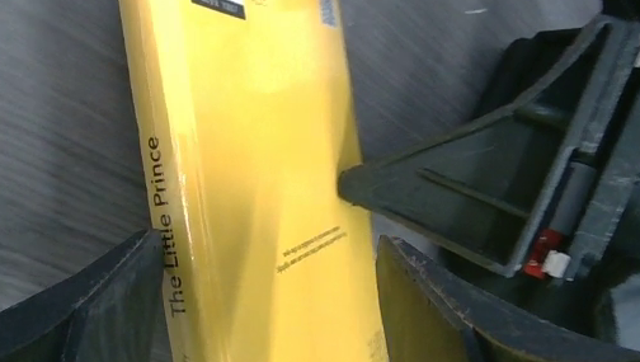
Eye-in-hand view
Seen from the camera, which is farther off, the spot at (x=442, y=280) or the spot at (x=147, y=14)?
Answer: spot at (x=147, y=14)
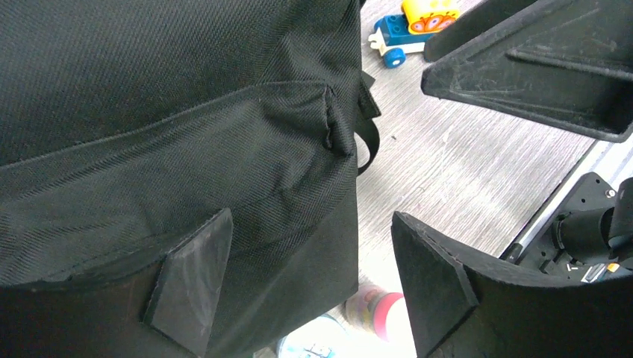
Seen from the camera, which is farther off, the spot at (x=204, y=264) or the spot at (x=530, y=236)?
Answer: spot at (x=530, y=236)
